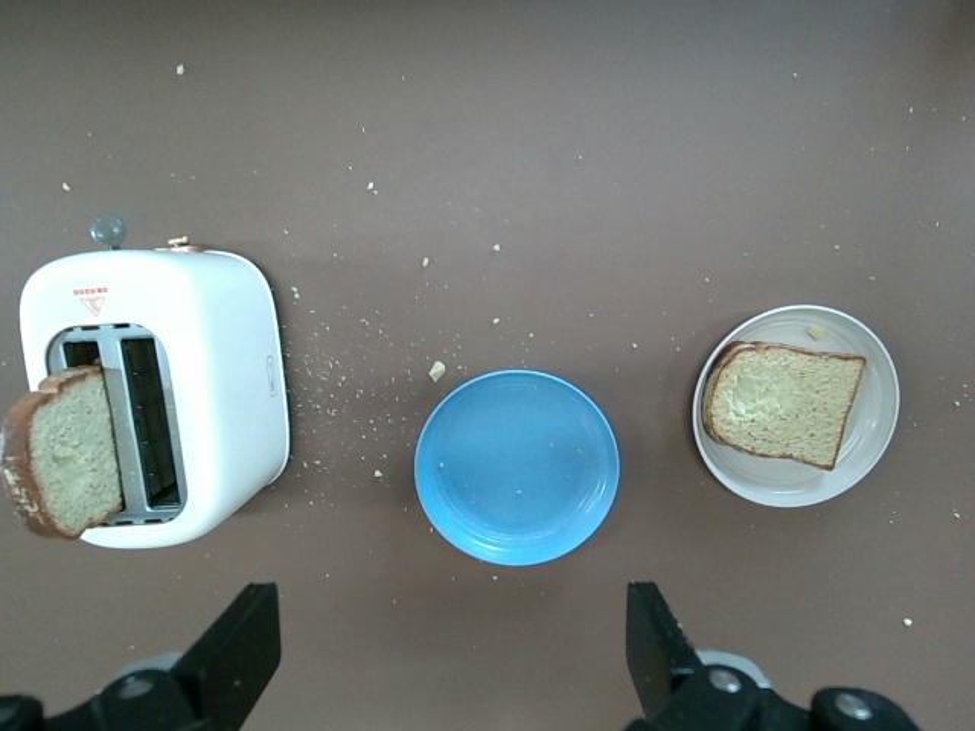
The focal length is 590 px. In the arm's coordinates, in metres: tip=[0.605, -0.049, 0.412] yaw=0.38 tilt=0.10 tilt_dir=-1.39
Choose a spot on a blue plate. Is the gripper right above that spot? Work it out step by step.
Blue plate: at (515, 468)
Where the gripper would land: (490, 354)
Gap right in the image ≈ 0.023 m
Gap up in the image ≈ -0.113 m
Image right, in the arm's axes = (cos(yaw), sin(yaw)) = (cos(0.38), sin(0.38)) = (0.929, 0.371)
Image up, in the arm's axes = (-sin(yaw), cos(yaw)) = (-0.371, 0.929)
Move = gap right × image right + gap up × image up = 0.023 × (0.929, 0.371) + (-0.113) × (-0.371, 0.929) = (0.063, -0.096) m
Goal = tip + move = (0.605, -0.049) + (0.063, -0.096) = (0.668, -0.145) m
Length of the move = √(0.063² + (-0.096)²) = 0.115 m
Lined up (within 0.02 m)? 0.115 ≥ 0.02, so no
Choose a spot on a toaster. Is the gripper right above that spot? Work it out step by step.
Toaster: at (177, 320)
Where the gripper would land: (490, 354)
Gap right in the image ≈ -0.214 m
Gap up in the image ≈ 0.054 m
Image right, in the arm's axes = (cos(yaw), sin(yaw)) = (cos(0.38), sin(0.38)) = (0.929, 0.371)
Image up, in the arm's axes = (-sin(yaw), cos(yaw)) = (-0.371, 0.929)
Move = gap right × image right + gap up × image up = -0.214 × (0.929, 0.371) + 0.054 × (-0.371, 0.929) = (-0.219, -0.029) m
Goal = tip + move = (0.605, -0.049) + (-0.219, -0.029) = (0.386, -0.078) m
Length of the move = √((-0.219)² + (-0.029)²) = 0.221 m
Lined up (within 0.02 m)? 0.221 ≥ 0.02, so no
